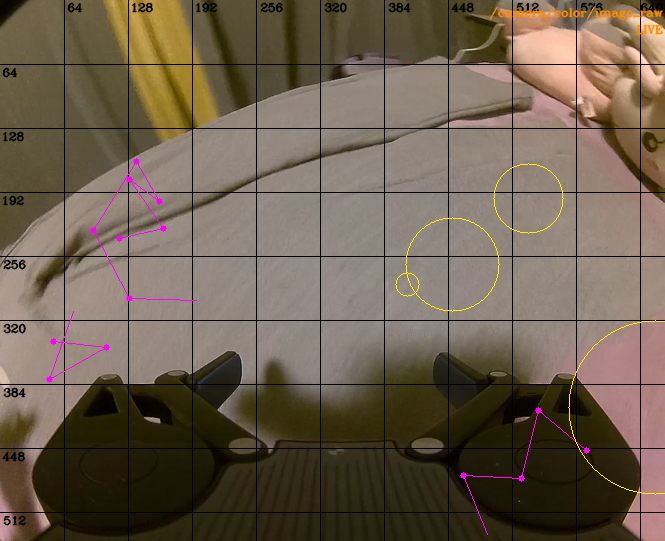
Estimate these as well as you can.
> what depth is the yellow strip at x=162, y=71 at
approximately 75.1 centimetres
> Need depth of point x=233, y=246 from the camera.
approximately 22.5 centimetres
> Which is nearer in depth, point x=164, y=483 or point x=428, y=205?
point x=164, y=483
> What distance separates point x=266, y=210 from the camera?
approximately 24.5 centimetres
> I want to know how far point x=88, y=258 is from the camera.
approximately 21.3 centimetres
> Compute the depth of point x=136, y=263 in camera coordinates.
approximately 21.6 centimetres
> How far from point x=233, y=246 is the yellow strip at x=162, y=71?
approximately 101.3 centimetres
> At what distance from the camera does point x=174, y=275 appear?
approximately 21.2 centimetres
